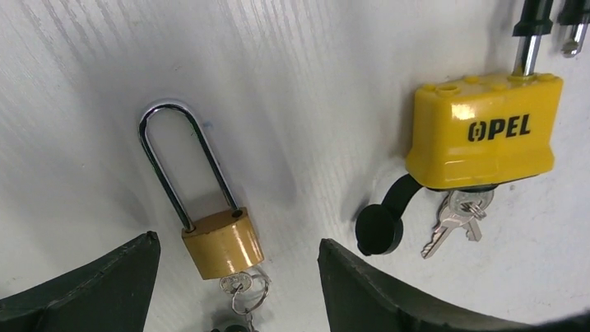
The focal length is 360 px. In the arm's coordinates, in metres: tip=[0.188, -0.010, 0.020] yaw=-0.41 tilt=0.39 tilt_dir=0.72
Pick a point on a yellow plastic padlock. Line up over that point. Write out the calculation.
Yellow plastic padlock: at (485, 127)
Where the gripper would land: (236, 241)
Offset right in the image ≈ 0.087 m
Offset up in the image ≈ 0.050 m
Image right, in the arm's axes = (cos(yaw), sin(yaw)) = (cos(-0.41), sin(-0.41)) = (0.917, -0.399)
Image up, in the arm's axes = (-sin(yaw), cos(yaw)) = (0.399, 0.917)
Move = offset right × image right + offset up × image up = 0.087 × (0.917, -0.399) + 0.050 × (0.399, 0.917) = (0.100, 0.011) m
Goal = tip + move = (0.188, -0.010) + (0.100, 0.011) = (0.288, 0.001) m
Distance to move = √(0.100² + 0.011²) = 0.101 m
Lined up to begin with (within 0.02 m)? 0.101 ≥ 0.02, so no
